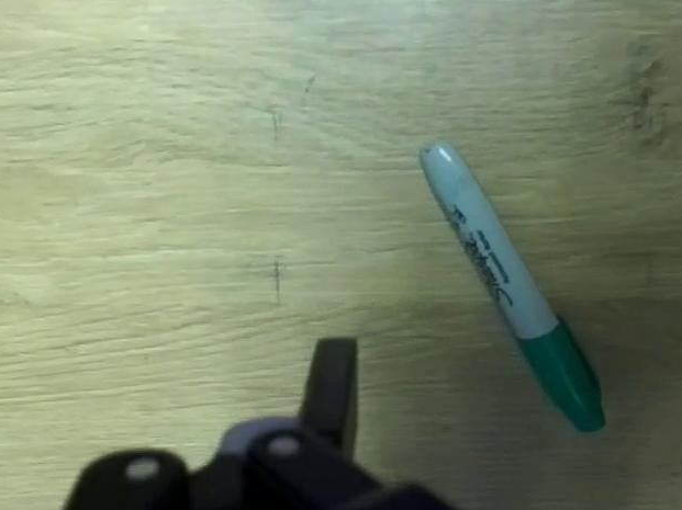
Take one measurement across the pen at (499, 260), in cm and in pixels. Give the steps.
Real size ≈ 14.0 cm
Edges: (433, 144), (597, 430)
Size in the image = √((597 - 433)² + (430 - 144)²) = 330 px
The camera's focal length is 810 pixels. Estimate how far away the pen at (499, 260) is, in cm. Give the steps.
Depth = focal length × real size / size in the image = 810 × 14.0 / 330 = 34.4 cm
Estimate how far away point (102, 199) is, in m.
0.33
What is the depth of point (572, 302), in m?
0.34
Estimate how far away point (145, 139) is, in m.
0.32
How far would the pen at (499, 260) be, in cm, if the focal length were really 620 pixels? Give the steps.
Depth = focal length × real size / size in the image = 620 × 14.0 / 330 = 26.3 cm
